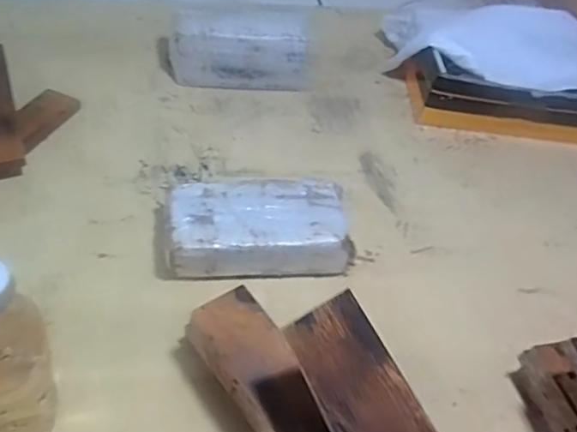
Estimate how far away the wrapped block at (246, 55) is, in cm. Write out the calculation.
Edge pixels: (168, 52), (307, 52)
True size ≈ 22.5 cm
Size in pixels = 307 − 168 = 139 px
Focal length ≈ 550 px
Depth = focal length × true size ÷ size in pixels = 550 × 22.5 ÷ 139 = 89.0 cm
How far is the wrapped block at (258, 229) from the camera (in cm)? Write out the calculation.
Edge pixels: (164, 232), (347, 228)
True size ≈ 21.5 cm
Size in pixels = √((347 − 164)² + (232 − 228)²) = 183 px
Depth = focal length × true size ÷ size in pixels = 550 × 21.5 ÷ 183 = 64.6 cm
